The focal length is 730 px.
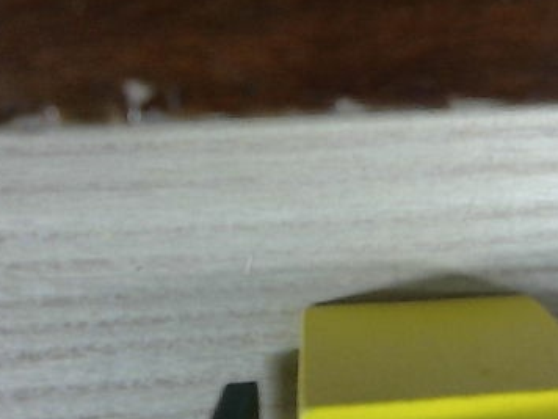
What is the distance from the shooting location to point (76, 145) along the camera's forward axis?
15.4cm

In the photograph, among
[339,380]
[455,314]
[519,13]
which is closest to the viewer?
[519,13]

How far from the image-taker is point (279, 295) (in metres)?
0.158

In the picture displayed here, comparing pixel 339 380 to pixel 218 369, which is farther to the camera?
pixel 218 369

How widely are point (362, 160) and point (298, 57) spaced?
9.1 centimetres

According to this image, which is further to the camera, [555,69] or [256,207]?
[256,207]

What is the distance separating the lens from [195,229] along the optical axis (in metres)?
0.156

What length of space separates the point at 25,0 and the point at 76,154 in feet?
0.306

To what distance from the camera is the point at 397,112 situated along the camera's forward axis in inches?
2.54

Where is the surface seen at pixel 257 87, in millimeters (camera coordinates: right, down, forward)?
(-2, -11, 64)

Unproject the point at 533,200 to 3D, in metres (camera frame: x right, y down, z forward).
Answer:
(0.055, -0.002, 0.153)

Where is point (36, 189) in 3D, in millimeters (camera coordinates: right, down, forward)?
(-49, -4, 156)

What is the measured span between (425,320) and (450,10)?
9.2 cm

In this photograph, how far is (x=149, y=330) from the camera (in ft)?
0.523

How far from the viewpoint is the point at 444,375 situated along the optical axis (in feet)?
0.392

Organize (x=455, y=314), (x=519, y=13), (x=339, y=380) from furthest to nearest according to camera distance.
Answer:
1. (x=455, y=314)
2. (x=339, y=380)
3. (x=519, y=13)

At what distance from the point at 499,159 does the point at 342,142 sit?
3.4cm

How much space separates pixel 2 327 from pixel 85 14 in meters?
0.112

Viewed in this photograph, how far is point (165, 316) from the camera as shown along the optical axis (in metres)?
0.159

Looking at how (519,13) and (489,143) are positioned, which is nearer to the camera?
(519,13)

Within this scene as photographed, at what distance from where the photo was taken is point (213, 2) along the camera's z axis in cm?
6.3

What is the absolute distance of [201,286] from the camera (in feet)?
0.518
